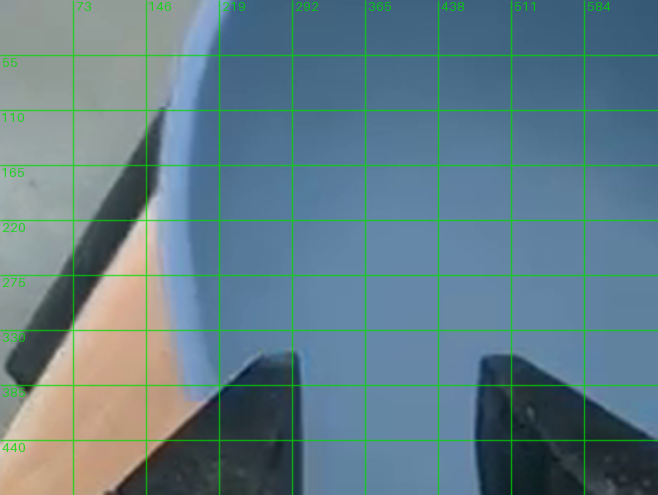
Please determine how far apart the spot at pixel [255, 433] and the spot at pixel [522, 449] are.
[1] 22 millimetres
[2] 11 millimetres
1
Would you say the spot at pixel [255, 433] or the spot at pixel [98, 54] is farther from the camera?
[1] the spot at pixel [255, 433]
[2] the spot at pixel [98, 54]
2
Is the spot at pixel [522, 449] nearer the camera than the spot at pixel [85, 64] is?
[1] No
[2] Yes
2
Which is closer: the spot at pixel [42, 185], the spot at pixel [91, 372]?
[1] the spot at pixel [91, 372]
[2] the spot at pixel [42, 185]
1
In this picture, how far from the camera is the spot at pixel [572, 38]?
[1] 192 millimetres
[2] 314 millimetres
1
